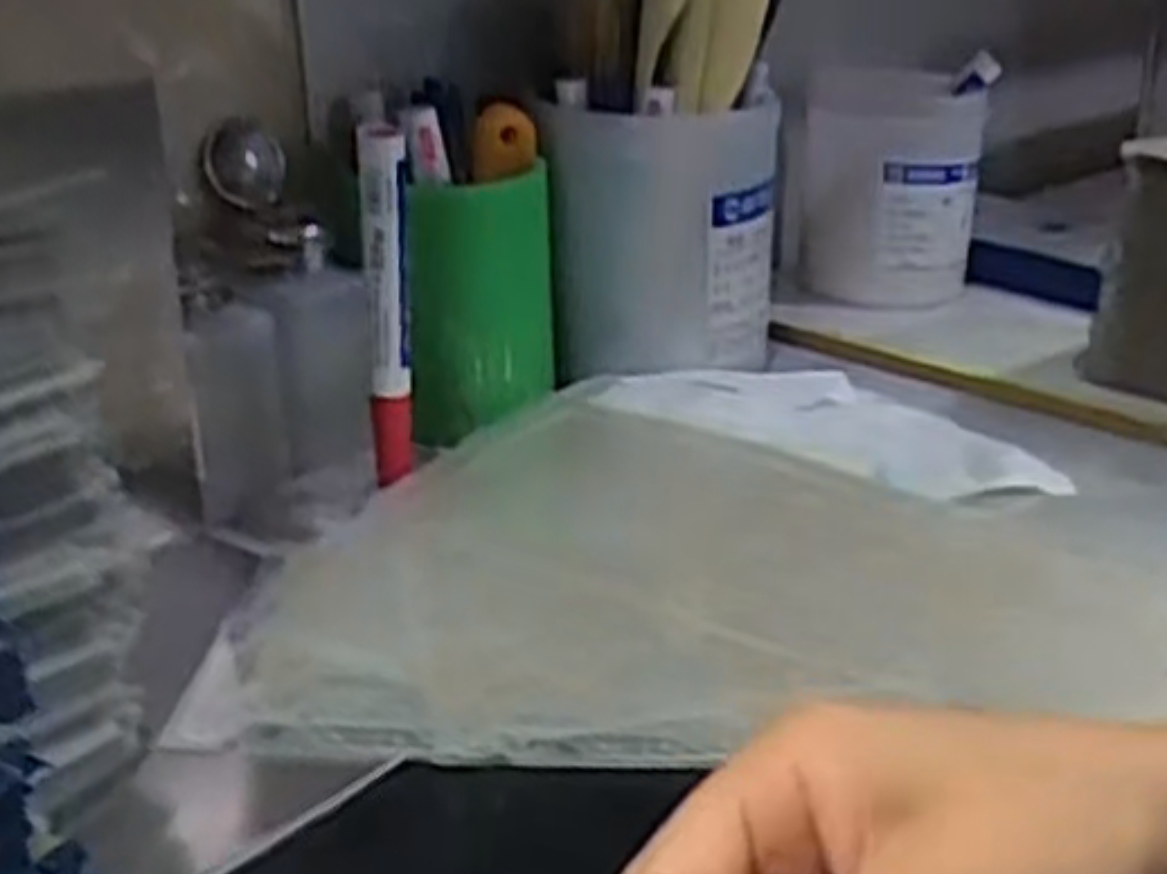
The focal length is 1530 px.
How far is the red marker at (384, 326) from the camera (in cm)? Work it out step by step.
Edge pixels: (379, 121), (400, 479)
True size across the line of sight ≈ 13.5 cm
Apparent size = √((400 - 379)² + (479 - 121)²) = 359 px
Distance from the camera = focal length × true size / apparent size = 1530 × 13.5 / 359 = 57.5 cm
